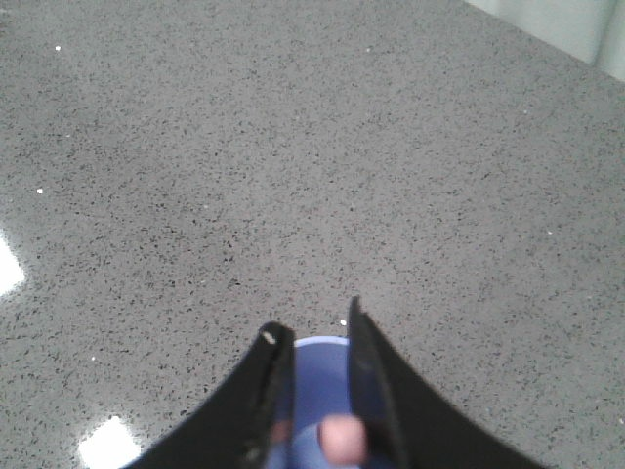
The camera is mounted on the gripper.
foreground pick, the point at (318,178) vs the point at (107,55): The point at (318,178)
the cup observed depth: 9 in
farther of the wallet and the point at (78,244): Not in view
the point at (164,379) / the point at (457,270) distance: 8 in
